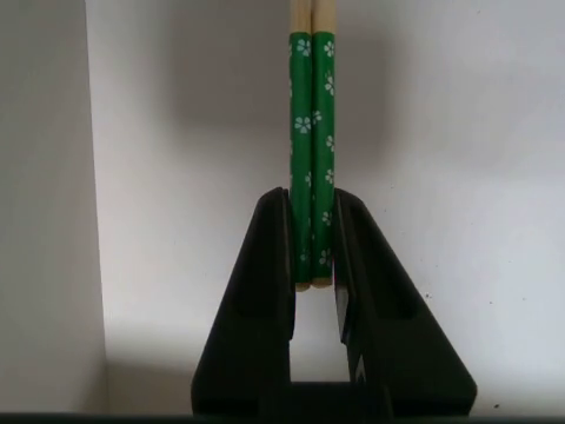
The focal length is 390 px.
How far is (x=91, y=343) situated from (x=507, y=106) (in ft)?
0.74

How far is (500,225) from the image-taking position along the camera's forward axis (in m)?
0.17

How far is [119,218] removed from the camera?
191mm

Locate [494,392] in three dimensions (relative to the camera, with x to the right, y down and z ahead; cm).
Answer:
(11.1, 9.5, 20.0)

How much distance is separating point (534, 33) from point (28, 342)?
0.781ft

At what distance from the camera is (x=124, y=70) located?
16.9cm

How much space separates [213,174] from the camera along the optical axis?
0.18 meters

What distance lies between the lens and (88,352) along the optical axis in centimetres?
19.7

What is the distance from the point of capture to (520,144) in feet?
0.53

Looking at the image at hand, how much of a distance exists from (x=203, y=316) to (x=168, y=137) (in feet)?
0.31

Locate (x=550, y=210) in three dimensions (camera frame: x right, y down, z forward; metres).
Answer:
(0.119, -0.001, 0.169)

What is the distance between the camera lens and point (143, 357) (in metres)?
0.22

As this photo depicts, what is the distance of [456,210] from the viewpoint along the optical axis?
0.17 meters

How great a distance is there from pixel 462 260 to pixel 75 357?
7.57 inches
